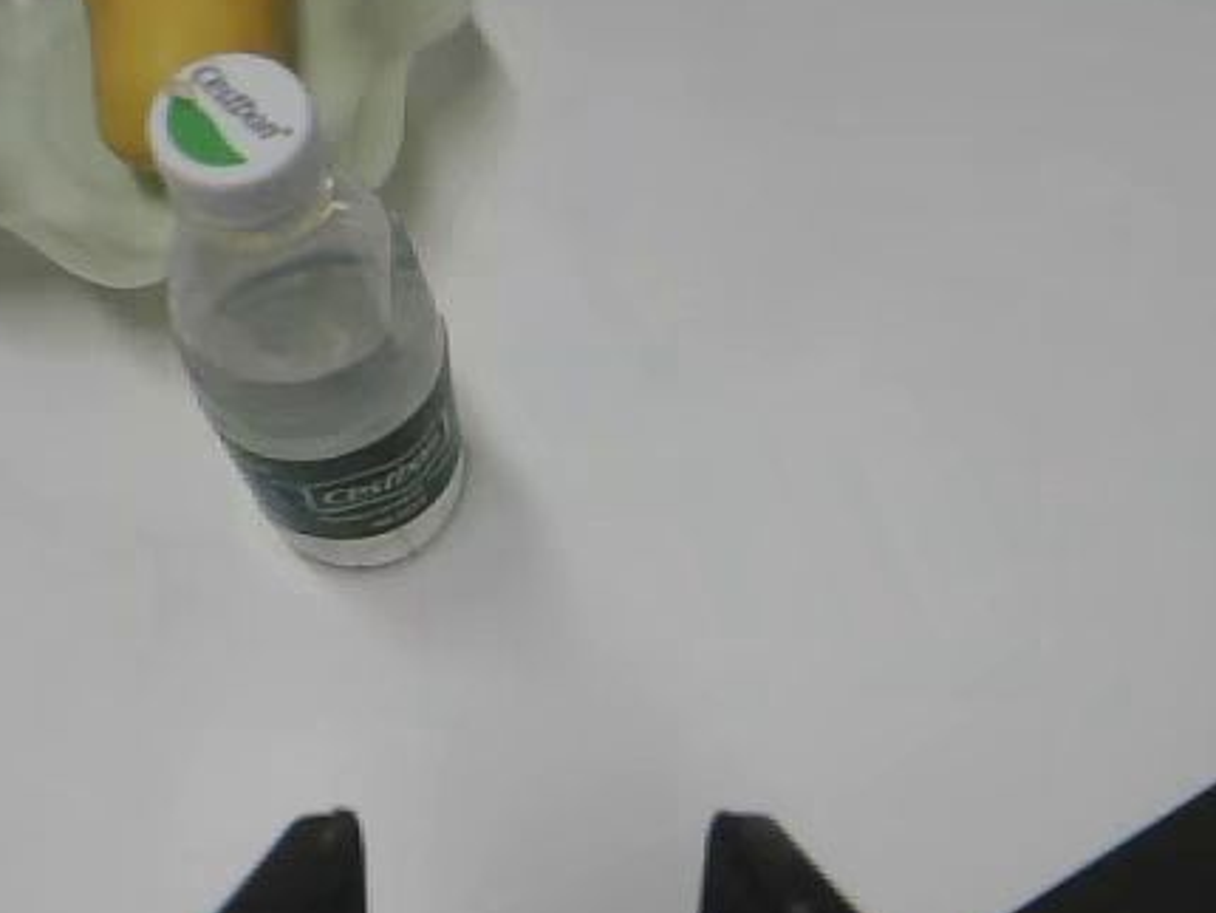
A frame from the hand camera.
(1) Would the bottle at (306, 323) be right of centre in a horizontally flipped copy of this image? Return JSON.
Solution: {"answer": "yes"}
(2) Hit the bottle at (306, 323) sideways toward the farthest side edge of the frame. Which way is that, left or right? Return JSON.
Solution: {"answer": "right"}
